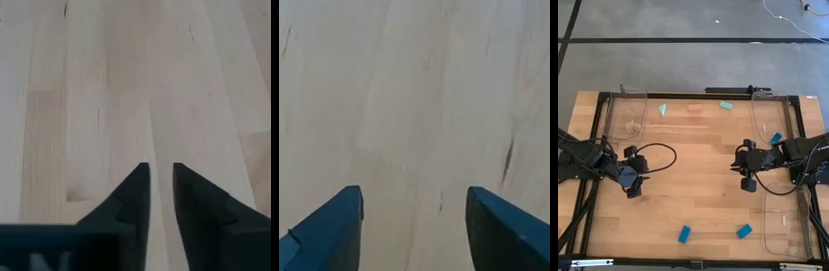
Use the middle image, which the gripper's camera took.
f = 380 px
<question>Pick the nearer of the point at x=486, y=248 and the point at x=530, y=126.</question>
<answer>The point at x=486, y=248 and the point at x=530, y=126 differ in depth, and the closer of them is the point at x=486, y=248.</answer>
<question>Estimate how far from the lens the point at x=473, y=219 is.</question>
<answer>The picture puts the point at x=473, y=219 at a depth of 10.1 centimetres.</answer>
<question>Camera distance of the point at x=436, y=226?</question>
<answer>The depth of the point at x=436, y=226 is 23.7 centimetres.</answer>
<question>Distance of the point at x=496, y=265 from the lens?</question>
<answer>In camera coordinates, the point at x=496, y=265 has a depth of 8.5 centimetres.</answer>
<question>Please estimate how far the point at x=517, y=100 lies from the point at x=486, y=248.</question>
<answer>The distance of the point at x=517, y=100 from the point at x=486, y=248 is about 18.9 centimetres.</answer>
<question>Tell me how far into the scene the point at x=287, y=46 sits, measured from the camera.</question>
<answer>From the lens, the point at x=287, y=46 is about 26.4 centimetres away.</answer>
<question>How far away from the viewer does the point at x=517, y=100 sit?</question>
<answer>The z-distance from the camera to the point at x=517, y=100 is 26.4 centimetres.</answer>
